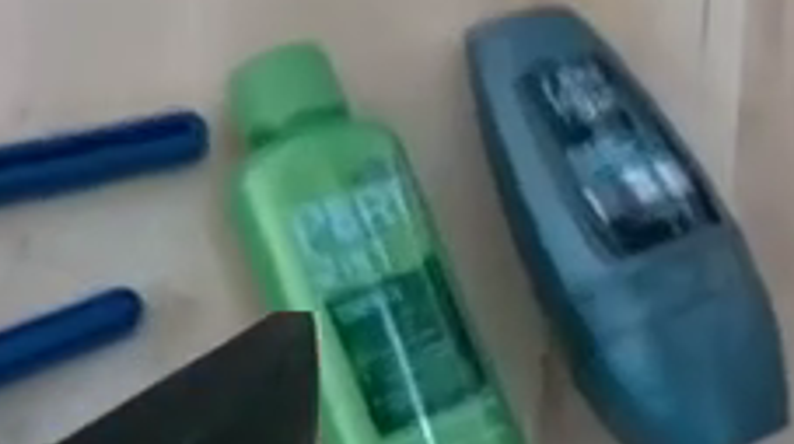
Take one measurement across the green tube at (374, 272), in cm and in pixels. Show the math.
Real size ≈ 3.3 cm
Endpoints: (285, 309), (440, 245)
Size in pixels = √((440 − 285)² + (309 − 245)²) = 168 px
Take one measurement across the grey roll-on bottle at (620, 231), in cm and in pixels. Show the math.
Real size ≈ 4.2 cm
Endpoints: (530, 273), (711, 190)
Size in pixels = √((711 − 530)² + (273 − 190)²) = 199 px
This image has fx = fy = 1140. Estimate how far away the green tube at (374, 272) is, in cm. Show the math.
Depth = focal length × real size ÷ size in pixels = 1140 × 3.3 ÷ 168 = 22.4 cm
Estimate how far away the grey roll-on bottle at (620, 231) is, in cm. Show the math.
Depth = focal length × real size ÷ size in pixels = 1140 × 4.2 ÷ 199 = 24.1 cm
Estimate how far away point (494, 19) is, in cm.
26.4
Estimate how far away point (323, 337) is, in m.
0.219
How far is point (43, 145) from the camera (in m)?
0.226
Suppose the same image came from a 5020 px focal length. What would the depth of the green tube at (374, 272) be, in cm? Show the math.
Depth = focal length × real size ÷ size in pixels = 5020 × 3.3 ÷ 168 = 98.6 cm
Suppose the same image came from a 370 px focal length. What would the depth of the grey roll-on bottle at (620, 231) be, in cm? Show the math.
Depth = focal length × real size ÷ size in pixels = 370 × 4.2 ÷ 199 = 7.8 cm
